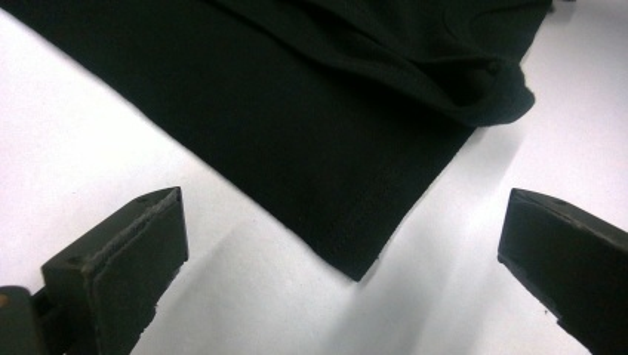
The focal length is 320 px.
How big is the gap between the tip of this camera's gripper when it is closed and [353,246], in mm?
18

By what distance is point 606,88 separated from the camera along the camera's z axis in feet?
0.64

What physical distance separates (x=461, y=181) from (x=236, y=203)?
3.79 inches

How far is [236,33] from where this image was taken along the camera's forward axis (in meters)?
0.16

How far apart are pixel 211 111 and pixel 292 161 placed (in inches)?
1.64

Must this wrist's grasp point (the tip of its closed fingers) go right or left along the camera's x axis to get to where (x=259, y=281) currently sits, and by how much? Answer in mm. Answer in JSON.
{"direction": "left", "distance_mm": 28}

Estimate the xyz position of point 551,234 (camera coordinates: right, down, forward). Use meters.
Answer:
(0.055, 0.013, 0.074)

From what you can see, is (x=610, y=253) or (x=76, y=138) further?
(x=76, y=138)

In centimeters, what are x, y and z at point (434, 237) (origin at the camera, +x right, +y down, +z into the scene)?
(4.7, 2.3, 12.5)

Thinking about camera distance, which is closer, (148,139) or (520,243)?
(520,243)

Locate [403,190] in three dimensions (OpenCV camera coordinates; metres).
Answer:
(0.037, 0.005, 0.133)

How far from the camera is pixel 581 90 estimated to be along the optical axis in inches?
7.49

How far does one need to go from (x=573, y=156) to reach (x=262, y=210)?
0.16 m

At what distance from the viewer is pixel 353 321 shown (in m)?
0.10

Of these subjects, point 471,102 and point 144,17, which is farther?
point 144,17

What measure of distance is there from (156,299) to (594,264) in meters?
0.09

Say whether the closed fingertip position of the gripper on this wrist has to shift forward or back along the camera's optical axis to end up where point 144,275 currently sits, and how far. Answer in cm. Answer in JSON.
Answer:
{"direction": "back", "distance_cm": 4.6}

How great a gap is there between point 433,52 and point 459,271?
0.11 metres

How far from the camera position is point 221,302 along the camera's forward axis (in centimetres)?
10.2

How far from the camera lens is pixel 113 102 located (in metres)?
0.13

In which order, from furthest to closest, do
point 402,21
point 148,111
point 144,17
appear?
point 402,21 → point 144,17 → point 148,111

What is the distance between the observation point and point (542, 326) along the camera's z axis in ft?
0.37

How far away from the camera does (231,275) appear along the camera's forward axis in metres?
0.11

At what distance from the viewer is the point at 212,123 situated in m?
0.13

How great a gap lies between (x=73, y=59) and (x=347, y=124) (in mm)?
125

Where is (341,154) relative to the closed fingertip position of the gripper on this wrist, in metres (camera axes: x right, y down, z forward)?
(0.002, -0.017, 0.022)

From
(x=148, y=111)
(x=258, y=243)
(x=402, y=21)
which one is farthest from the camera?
(x=402, y=21)
